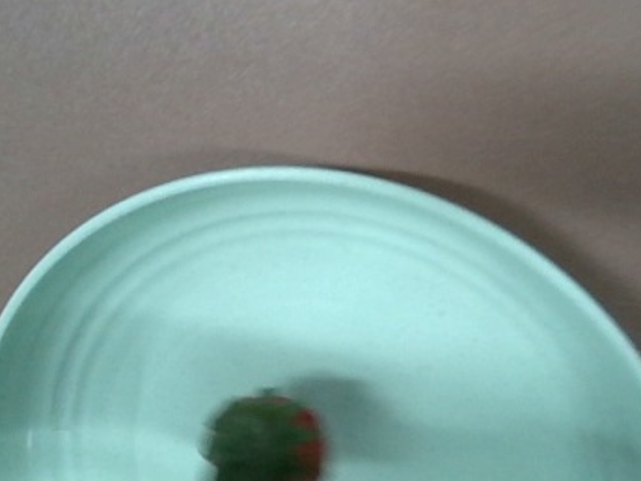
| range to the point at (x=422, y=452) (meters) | 0.198 |
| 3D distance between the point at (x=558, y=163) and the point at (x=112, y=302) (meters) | 0.125 |
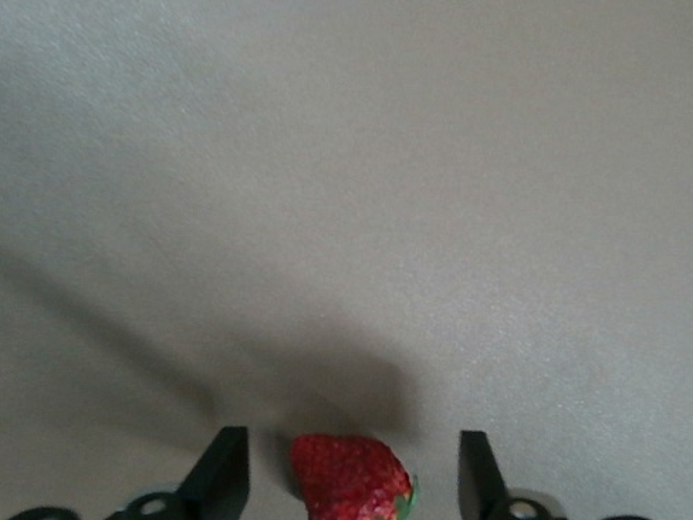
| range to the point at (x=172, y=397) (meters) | 0.166 |
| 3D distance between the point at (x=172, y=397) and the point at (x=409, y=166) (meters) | 0.099 |
